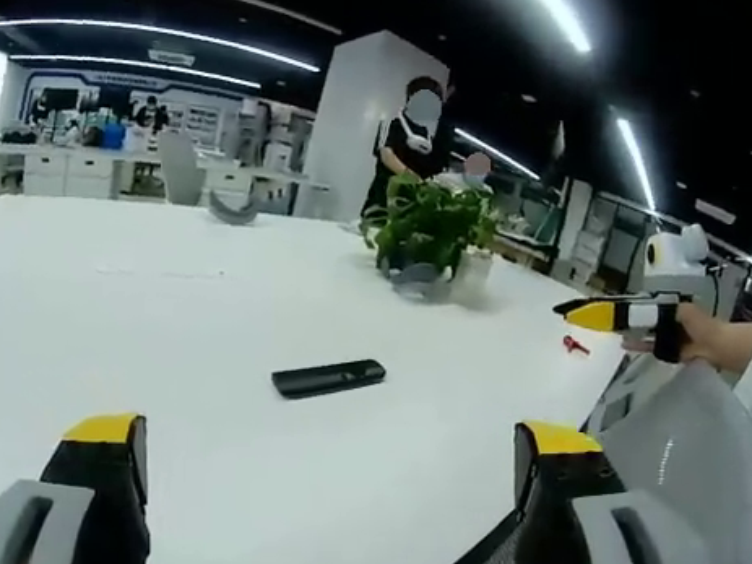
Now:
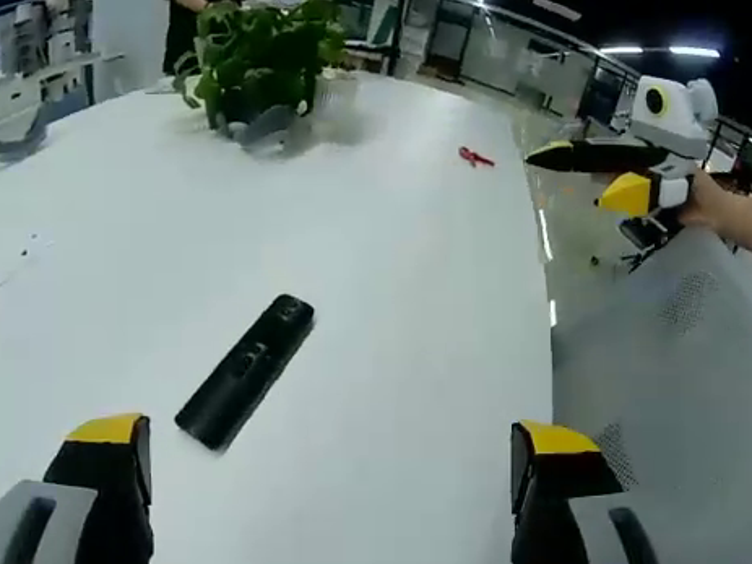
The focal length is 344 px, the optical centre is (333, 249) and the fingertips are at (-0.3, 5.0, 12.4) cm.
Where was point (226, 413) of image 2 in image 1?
[304, 388]
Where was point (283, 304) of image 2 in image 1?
[369, 364]
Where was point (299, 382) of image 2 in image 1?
[359, 400]
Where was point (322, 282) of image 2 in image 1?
[404, 365]
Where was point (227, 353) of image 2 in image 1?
[322, 366]
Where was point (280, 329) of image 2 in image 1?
[360, 370]
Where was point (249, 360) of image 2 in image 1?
[332, 374]
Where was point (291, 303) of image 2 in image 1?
[375, 365]
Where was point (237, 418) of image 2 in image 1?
[311, 392]
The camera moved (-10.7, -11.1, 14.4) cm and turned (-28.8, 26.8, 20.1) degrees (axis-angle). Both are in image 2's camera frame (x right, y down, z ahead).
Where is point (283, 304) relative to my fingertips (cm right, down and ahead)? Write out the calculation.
In image 1: (369, 364)
Lens distortion: small
With the camera's turn undone = (369, 364) rotated by (28.8, -26.8, -20.1) degrees = (211, 198)
Disparity in y = 198 - 304 = -106 px
Pixels from centre = 198 - 249 = -51 px
Depth = (focal length * move down - pixels from centre * move ahead) / disparity = (344 * (-11.1) - (-51) * 14.4) / (-106) = (-3818.4 - (-734.4)) / (-106) = -3084 / (-106) = 29.1 cm
Right of the camera: about -4.4 cm
Down from the camera: about 4.8 cm
From the fingertips = (right, down, depth) - fingertips = (-4.4, 4.8, 29.1) - (-0.3, 5.0, 12.4) = (-4.1, -0.2, 16.7) cm
Between the fingers? no
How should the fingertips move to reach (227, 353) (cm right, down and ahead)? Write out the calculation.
In image 1: (322, 366)
Lens distortion: small
With the camera's turn undone = (322, 366) rotated by (28.8, -26.8, -20.1) degrees = (164, 219)
Disparity in y = 219 - 353 = -134 px
Pixels from centre = 219 - 249 = -30 px
Depth = (focal length * move down - pixels from centre * move ahead) / disparity = (344 * (-11.1) - (-30) * 14.4) / (-134) = (-3818.4 - (-432)) / (-134) = -3386.4 / (-134) = 25.3 cm
Right of the camera: about -8.4 cm
Down from the camera: about 8.2 cm
From the fingertips = (right, down, depth) - fingertips = (-8.4, 8.2, 25.3) - (-0.3, 5.0, 12.4) = (-8.1, 3.2, 12.9) cm
Between the fingers? no
